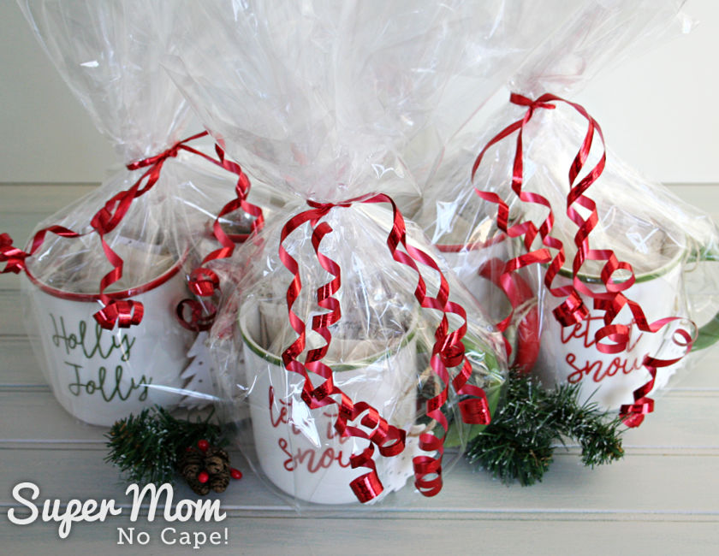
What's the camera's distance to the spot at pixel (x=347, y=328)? 56.7 centimetres
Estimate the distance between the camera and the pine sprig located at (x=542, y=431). 59.6 centimetres
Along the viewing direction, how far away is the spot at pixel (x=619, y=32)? 57.8 centimetres
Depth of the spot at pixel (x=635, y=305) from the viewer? 59.0 centimetres
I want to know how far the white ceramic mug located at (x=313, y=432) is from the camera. 55.3 centimetres
